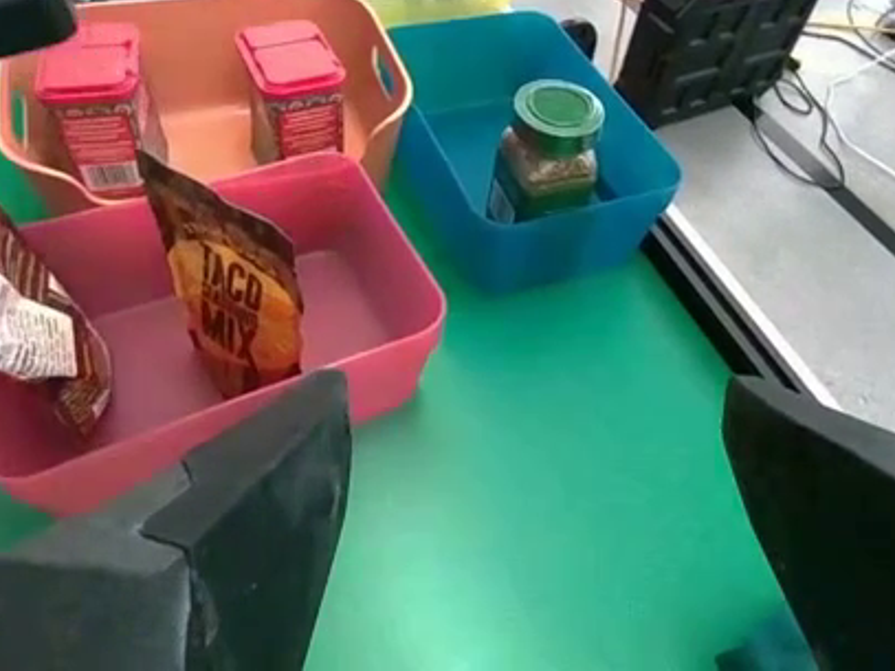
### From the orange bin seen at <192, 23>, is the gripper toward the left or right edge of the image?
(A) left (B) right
B

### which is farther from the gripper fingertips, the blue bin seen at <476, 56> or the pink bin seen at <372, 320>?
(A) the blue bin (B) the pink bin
A

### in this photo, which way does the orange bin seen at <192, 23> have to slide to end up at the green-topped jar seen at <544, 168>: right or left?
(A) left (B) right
B

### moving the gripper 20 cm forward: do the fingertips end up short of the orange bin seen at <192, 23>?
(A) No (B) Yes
B

